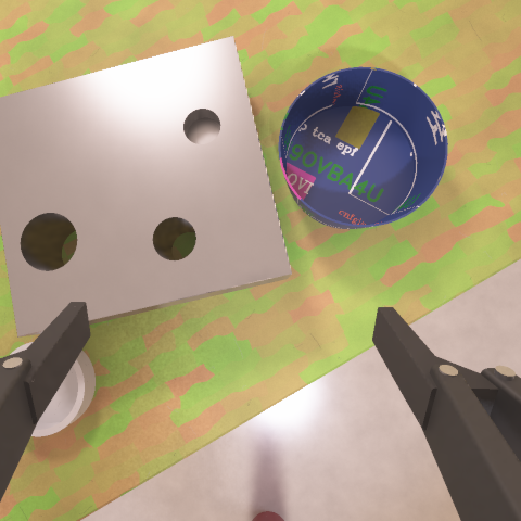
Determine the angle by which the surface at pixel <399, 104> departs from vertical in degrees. 9°.
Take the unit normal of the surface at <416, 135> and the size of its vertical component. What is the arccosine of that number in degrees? 81°.
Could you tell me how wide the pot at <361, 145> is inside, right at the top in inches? 4.2 inches.
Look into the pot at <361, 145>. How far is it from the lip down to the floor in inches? 1.5 inches.
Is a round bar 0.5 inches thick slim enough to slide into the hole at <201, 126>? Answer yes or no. Yes.
